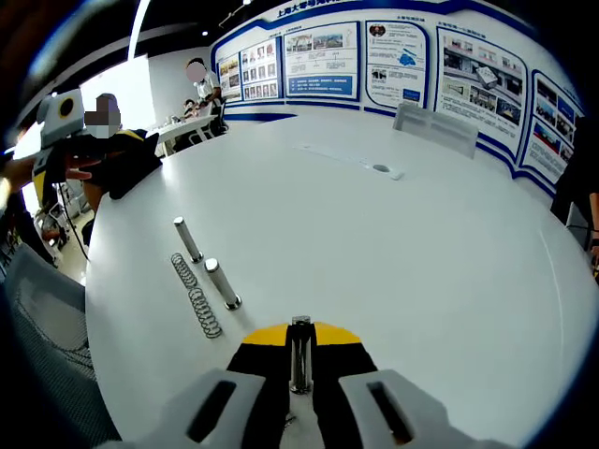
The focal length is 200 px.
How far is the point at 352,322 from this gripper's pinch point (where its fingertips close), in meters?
0.049

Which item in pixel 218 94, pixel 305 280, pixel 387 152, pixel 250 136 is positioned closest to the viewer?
pixel 305 280

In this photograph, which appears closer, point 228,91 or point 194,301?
point 194,301

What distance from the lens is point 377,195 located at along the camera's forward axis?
0.305 meters

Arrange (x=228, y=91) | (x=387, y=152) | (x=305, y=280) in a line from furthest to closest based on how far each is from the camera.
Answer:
(x=228, y=91) → (x=387, y=152) → (x=305, y=280)

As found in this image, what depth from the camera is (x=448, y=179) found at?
1.246 ft

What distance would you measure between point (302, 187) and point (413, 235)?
0.192 m

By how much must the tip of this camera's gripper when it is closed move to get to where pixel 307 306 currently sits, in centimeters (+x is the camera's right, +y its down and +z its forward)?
(0.0, 0.5, 4.2)

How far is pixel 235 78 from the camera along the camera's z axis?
9.177ft

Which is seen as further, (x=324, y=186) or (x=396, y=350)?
(x=324, y=186)

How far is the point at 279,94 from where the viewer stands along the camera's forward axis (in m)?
2.447

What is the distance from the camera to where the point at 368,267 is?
198 millimetres

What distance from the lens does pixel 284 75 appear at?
216.9cm

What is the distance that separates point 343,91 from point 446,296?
240.9cm

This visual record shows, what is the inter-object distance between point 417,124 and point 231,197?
907mm

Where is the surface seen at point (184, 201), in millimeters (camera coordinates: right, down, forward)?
(-219, -56, 318)

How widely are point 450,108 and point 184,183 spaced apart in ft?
6.887

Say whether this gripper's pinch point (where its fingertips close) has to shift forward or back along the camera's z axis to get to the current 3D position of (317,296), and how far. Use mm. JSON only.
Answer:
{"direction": "forward", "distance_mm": 50}

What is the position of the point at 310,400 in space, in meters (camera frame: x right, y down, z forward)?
(0.005, 0.121, 0.103)

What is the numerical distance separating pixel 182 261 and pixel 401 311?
243 mm

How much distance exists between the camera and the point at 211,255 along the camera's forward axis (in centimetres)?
21.5

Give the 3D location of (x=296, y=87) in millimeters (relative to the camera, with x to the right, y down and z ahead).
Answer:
(-94, -1991, 2203)

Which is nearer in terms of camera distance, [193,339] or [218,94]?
[193,339]

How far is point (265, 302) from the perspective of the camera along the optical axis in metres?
0.171

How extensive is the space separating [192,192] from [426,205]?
433mm

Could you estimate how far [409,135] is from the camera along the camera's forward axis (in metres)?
0.735

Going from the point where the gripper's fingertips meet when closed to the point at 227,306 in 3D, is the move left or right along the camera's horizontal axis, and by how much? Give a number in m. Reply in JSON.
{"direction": "left", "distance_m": 0.073}
